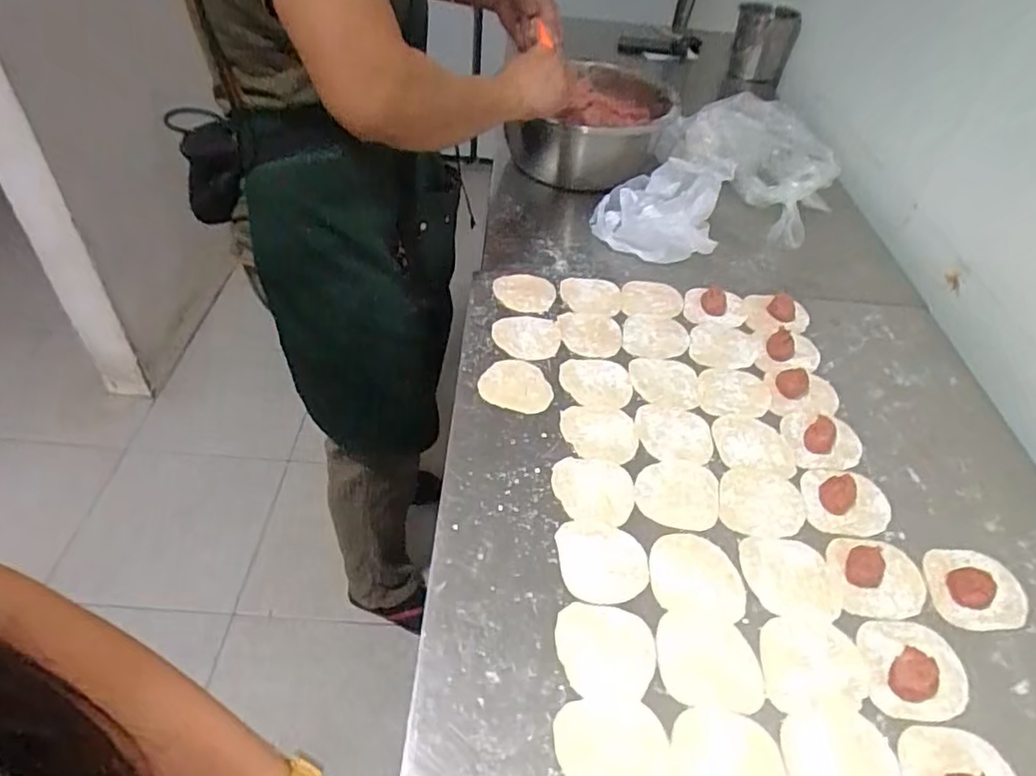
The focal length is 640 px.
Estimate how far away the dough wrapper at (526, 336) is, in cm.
75.0
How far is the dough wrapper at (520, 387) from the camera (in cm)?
69.5
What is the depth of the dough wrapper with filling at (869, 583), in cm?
55.3
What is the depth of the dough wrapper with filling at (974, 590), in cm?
55.3
